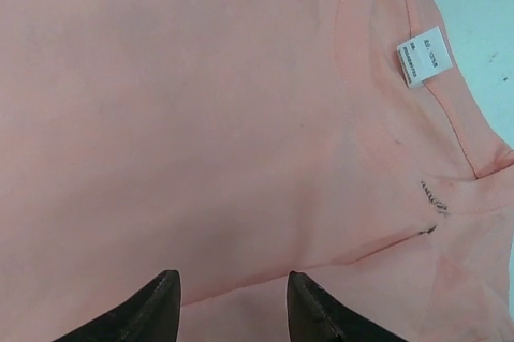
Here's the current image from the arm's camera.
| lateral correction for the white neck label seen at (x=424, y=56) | right |
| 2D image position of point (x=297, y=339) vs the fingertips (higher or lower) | lower |
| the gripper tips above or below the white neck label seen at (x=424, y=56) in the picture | below |
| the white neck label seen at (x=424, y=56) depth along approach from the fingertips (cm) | 14.7 |
